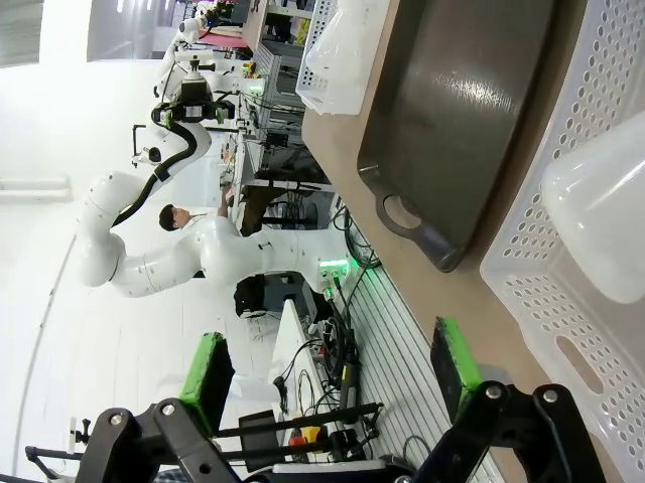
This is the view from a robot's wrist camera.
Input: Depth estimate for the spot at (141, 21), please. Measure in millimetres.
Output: ~4547 mm
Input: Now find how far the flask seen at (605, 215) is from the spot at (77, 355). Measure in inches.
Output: ~127.2 in
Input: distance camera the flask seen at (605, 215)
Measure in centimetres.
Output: ~15.7 cm
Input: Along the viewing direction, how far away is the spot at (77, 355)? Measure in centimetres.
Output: ~240.4 cm
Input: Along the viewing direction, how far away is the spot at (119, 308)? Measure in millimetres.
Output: ~2970 mm
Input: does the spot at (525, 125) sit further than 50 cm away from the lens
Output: no
